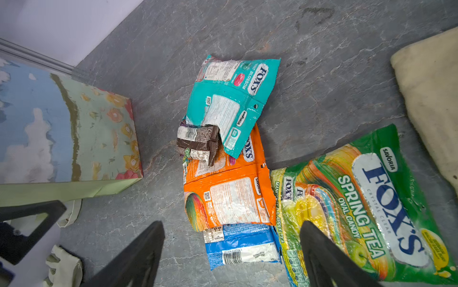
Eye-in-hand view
(1) If the photo were flipped upside down, which of the teal packet at pixel column 232, row 88 or the large yellow-green packet at pixel column 353, row 190 would end up nearer the top edge?
[A] the teal packet
[B] the large yellow-green packet
Solution: B
(2) If arms enter from the left and right edges of the photo and the nearer arm always does the grasp, should the left arm take the large yellow-green packet at pixel column 353, row 190?
[A] yes
[B] no
Solution: B
(3) If a crop box centered on the large yellow-green packet at pixel column 353, row 190 were slid until it was centered on the blue packet at pixel column 240, row 242, would it slide right or left?
[A] right
[B] left
Solution: B
(4) Which has less clearance from the photo's bottom edge, the large yellow-green packet at pixel column 353, row 190 or the blue packet at pixel column 240, row 242?
[A] the large yellow-green packet
[B] the blue packet
Solution: B
